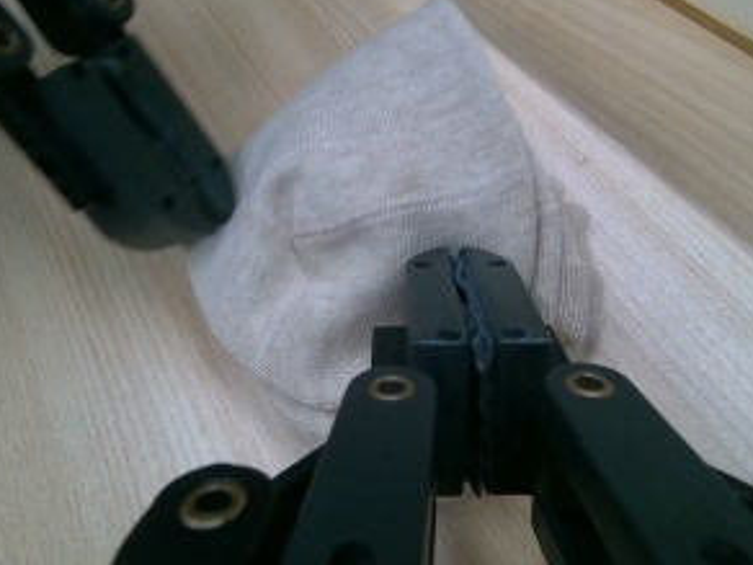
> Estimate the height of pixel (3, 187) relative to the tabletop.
Relative to the tabletop, the height of pixel (3, 187) is 0.0 in.
